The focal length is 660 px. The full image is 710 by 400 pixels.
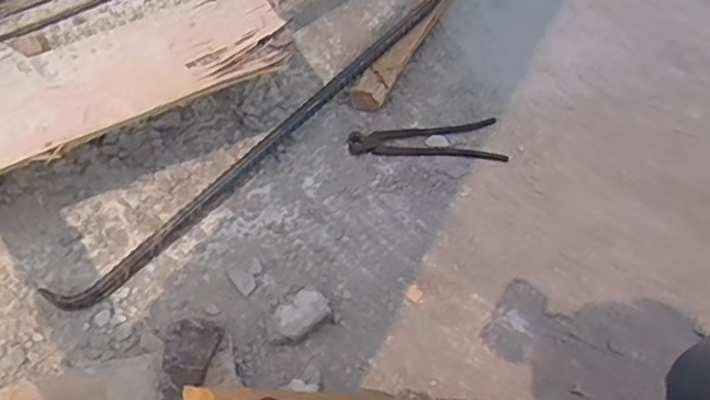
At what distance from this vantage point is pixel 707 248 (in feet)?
2.731

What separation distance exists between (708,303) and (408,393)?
0.387m

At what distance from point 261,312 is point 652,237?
1.624ft

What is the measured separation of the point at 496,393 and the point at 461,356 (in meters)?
0.054

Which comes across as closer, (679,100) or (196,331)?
(196,331)

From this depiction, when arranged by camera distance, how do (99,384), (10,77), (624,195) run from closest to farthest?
1. (99,384)
2. (10,77)
3. (624,195)

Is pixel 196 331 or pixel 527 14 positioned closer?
pixel 196 331

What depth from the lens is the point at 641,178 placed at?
2.941ft

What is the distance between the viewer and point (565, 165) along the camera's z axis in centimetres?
90.0

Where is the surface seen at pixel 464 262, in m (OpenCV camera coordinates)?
(0.133, 0.075, 0.800)

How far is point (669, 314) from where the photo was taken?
769mm

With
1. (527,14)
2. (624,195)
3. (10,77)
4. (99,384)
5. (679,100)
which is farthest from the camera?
(527,14)

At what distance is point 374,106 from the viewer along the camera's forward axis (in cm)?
93.5

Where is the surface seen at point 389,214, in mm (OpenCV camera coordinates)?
(43, 19, 843)

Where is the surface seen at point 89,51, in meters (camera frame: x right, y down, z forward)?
(-0.322, -0.180, 0.814)

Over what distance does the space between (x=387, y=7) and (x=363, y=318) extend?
1.811 feet

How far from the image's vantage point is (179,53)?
0.802 meters

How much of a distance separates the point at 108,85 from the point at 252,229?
237 millimetres

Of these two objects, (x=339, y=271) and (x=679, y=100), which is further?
(x=679, y=100)

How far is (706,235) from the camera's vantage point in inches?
33.05

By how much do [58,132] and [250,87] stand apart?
30.4 cm

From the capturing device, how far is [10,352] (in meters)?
0.716

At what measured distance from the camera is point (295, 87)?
0.976 m
